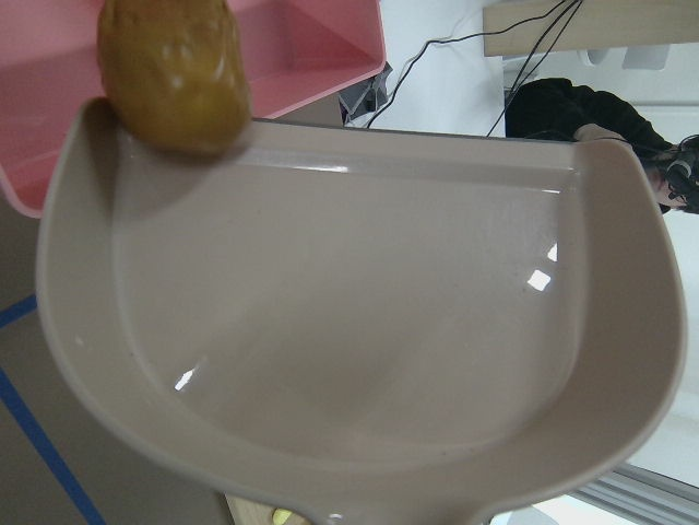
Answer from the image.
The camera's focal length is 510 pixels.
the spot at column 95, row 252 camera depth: 21.0 cm
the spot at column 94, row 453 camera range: 40.2 cm
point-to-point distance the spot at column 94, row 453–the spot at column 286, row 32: 40.4 cm
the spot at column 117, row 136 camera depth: 22.9 cm
